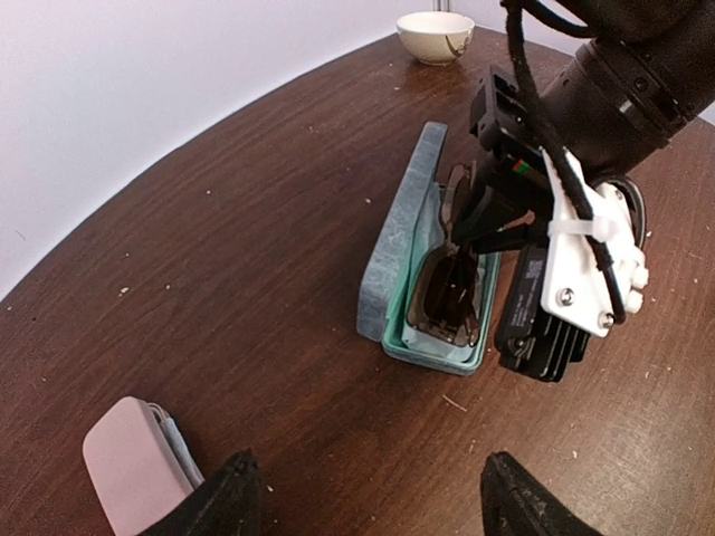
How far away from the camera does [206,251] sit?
328 millimetres

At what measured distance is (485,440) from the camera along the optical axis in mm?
213

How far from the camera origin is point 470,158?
1.193 feet

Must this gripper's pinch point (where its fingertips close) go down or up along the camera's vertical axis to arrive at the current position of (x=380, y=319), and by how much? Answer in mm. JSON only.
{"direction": "up", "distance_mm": 30}

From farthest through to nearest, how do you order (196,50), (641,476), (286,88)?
(286,88) > (196,50) > (641,476)

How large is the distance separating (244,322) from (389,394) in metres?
0.13

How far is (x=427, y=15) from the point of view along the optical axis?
0.49m

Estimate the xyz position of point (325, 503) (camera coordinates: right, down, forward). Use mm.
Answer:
(-25, 136, 201)

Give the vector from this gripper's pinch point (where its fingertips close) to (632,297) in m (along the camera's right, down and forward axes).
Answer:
(0.104, -0.046, 0.030)

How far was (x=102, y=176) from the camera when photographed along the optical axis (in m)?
0.41

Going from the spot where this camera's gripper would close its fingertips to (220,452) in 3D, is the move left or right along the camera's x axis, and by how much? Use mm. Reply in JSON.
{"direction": "left", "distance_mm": 100}

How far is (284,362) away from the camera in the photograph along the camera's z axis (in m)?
0.26

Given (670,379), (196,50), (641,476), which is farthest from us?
(196,50)

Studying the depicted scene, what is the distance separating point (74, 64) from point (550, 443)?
0.59 meters

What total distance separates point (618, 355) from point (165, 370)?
344mm

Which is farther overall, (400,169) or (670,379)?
(400,169)

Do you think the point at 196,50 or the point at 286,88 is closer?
the point at 196,50

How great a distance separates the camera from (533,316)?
0.12 metres

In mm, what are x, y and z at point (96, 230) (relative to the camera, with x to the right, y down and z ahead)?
(-329, -59, 374)

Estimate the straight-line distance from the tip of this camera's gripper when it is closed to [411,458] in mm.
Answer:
135

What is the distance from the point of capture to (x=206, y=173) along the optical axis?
1.312 ft

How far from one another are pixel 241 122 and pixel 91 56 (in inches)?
8.85

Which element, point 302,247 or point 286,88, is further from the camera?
point 286,88

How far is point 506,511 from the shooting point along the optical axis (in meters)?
0.07

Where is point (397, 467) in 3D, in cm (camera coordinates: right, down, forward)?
(1.8, 11.5, 21.0)

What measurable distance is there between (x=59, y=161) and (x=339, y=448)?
46.6 centimetres

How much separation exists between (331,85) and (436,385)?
0.44 m
